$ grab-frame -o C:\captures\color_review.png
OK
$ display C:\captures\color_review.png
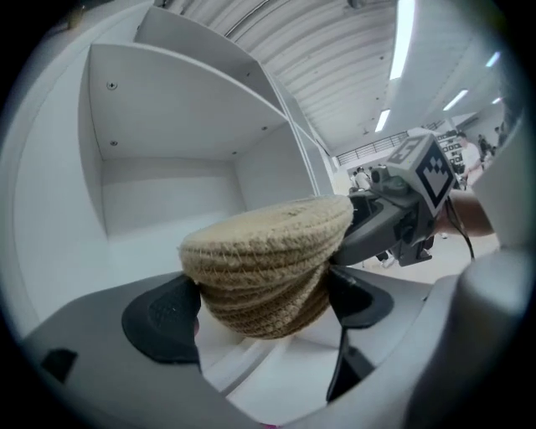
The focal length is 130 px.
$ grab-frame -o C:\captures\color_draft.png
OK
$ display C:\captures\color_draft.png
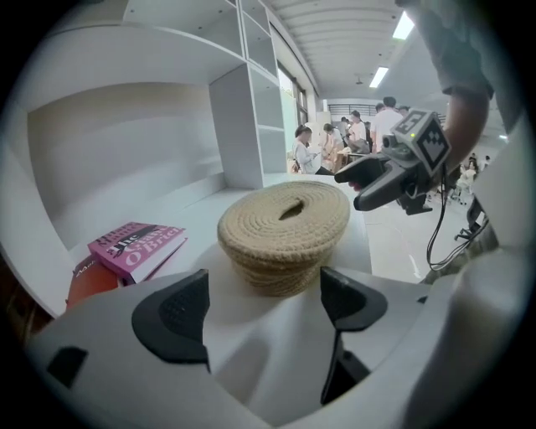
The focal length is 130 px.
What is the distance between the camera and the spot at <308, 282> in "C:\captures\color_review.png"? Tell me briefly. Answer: 89 millimetres.
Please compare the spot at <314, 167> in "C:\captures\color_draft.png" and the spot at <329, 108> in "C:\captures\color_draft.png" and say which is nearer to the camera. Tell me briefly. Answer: The spot at <314, 167> in "C:\captures\color_draft.png" is nearer.
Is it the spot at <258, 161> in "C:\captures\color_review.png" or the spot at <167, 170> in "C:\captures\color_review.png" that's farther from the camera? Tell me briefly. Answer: The spot at <258, 161> in "C:\captures\color_review.png" is further.
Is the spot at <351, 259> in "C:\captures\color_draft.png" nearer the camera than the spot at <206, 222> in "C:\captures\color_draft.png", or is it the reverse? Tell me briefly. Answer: Pretty sure it's the spot at <351, 259> in "C:\captures\color_draft.png".
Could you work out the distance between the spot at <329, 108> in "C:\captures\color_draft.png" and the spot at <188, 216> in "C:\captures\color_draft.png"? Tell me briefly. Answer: ~5194 millimetres
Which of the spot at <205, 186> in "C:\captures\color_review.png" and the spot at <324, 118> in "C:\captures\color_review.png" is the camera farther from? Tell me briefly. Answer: The spot at <324, 118> in "C:\captures\color_review.png" is deeper.
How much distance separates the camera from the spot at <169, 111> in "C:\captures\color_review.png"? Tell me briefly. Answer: Estimated at 146 millimetres.
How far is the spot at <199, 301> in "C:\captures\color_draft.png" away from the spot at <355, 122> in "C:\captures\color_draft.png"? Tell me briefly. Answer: Best guess: 3423 millimetres.
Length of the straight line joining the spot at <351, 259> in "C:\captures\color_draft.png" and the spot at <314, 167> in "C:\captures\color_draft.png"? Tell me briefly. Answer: roughly 1851 millimetres
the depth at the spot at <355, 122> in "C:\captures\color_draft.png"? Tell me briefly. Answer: 2054 millimetres or so.
